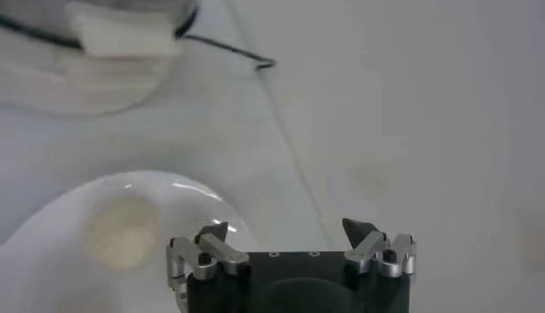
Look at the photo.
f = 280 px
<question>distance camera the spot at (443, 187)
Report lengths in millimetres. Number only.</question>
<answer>392</answer>
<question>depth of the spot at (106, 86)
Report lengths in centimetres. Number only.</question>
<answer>28.0</answer>
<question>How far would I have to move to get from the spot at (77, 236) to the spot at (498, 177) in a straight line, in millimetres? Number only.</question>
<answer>509</answer>
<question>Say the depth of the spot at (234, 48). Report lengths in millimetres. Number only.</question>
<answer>612</answer>
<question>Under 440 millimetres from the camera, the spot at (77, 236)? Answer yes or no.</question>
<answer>yes</answer>
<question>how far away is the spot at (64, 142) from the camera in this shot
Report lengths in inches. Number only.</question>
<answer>14.1</answer>
